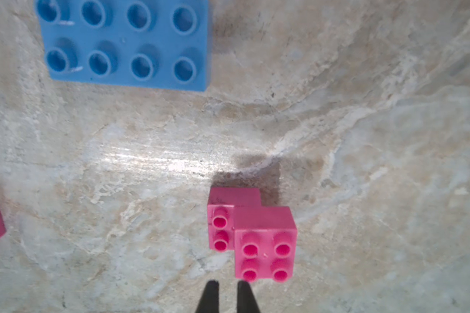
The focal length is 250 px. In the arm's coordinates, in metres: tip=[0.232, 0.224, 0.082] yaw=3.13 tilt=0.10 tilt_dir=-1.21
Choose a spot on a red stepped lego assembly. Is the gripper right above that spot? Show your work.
Red stepped lego assembly: pixel (254, 229)
Where the gripper would land: (236, 237)
Offset right in the picture ≈ 0.008 m
Offset up in the picture ≈ 0.004 m
Picture right, in the arm's axes = (cos(yaw), sin(yaw)) = (cos(3.13), sin(3.13)) = (-1.000, 0.012)
Picture up, in the arm's axes = (-sin(yaw), cos(yaw)) = (-0.012, -1.000)
Move = offset right × picture right + offset up × picture up = 0.008 × (-1.000, 0.012) + 0.004 × (-0.012, -1.000) = (-0.008, -0.004) m
New position = tip + move = (0.232, 0.224) + (-0.008, -0.004) = (0.224, 0.220) m
Length of the move = √((-0.008)² + (-0.004)²) = 0.009 m
Lined up (within 0.02 m)? 0.009 < 0.02, so yes
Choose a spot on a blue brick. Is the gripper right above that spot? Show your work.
Blue brick: pixel (118, 37)
Where the gripper would land: (236, 237)
Offset right in the picture ≈ -0.046 m
Offset up in the picture ≈ 0.085 m
Picture right, in the arm's axes = (cos(yaw), sin(yaw)) = (cos(3.13), sin(3.13)) = (-1.000, 0.012)
Picture up, in the arm's axes = (-sin(yaw), cos(yaw)) = (-0.012, -1.000)
Move = offset right × picture right + offset up × picture up = -0.046 × (-1.000, 0.012) + 0.085 × (-0.012, -1.000) = (0.045, -0.086) m
New position = tip + move = (0.232, 0.224) + (0.045, -0.086) = (0.277, 0.138) m
Length of the move = √(0.045² + (-0.086)²) = 0.097 m
Lined up (within 0.02 m)? 0.097 ≥ 0.02, so no
